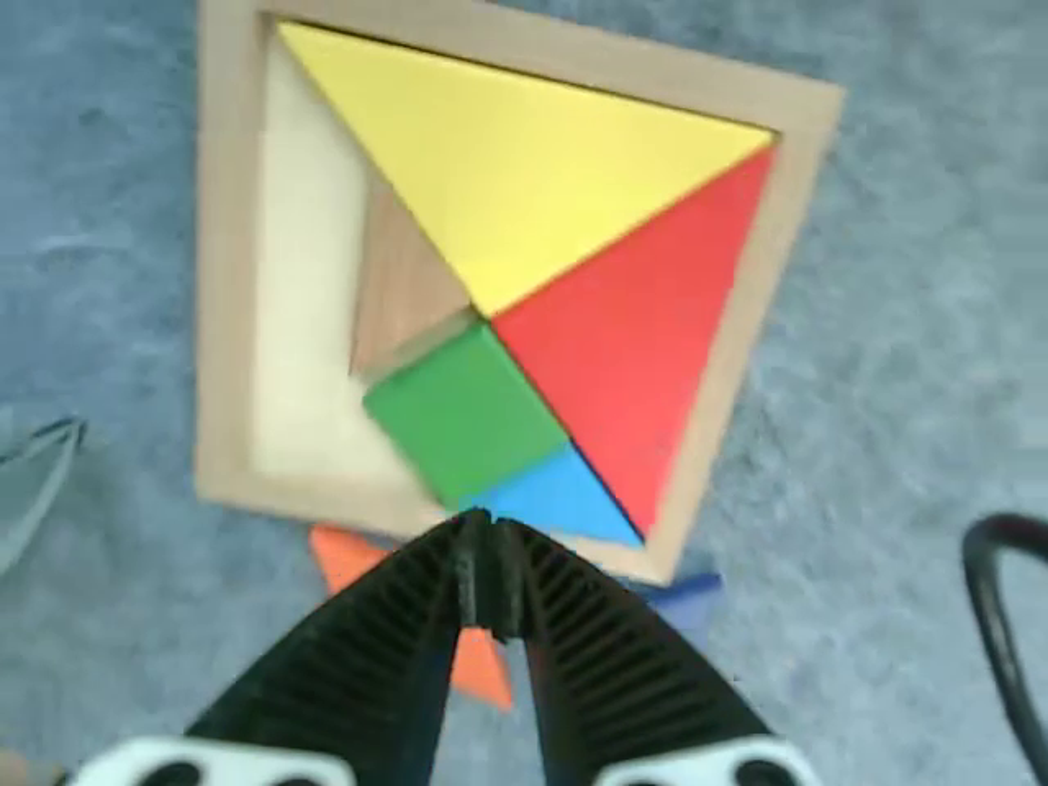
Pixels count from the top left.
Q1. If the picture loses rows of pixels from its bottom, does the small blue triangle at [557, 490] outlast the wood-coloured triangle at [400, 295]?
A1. no

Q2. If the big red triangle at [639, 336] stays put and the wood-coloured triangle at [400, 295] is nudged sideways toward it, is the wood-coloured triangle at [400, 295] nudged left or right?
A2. right

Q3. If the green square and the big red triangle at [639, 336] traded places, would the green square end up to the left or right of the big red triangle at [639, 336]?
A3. right

